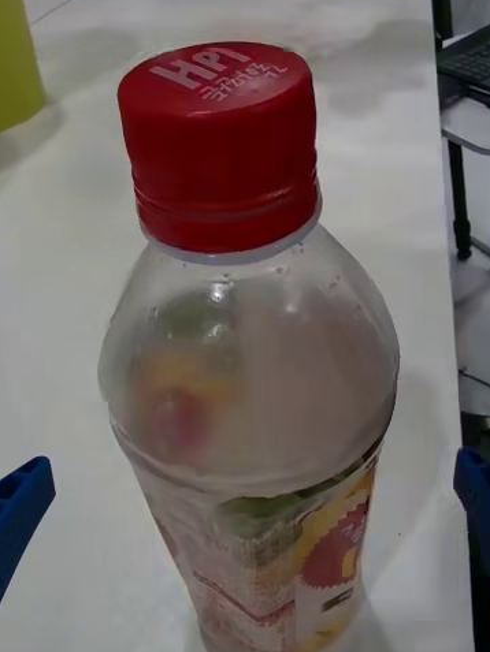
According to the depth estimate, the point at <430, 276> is thirty-six centimetres from the camera.
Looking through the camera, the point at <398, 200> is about forty-two centimetres away.
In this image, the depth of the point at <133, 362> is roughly eleven centimetres.
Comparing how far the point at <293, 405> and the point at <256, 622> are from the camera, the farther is the point at <256, 622>.
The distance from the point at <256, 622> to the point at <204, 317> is twelve centimetres.
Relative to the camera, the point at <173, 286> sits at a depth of ten centimetres.
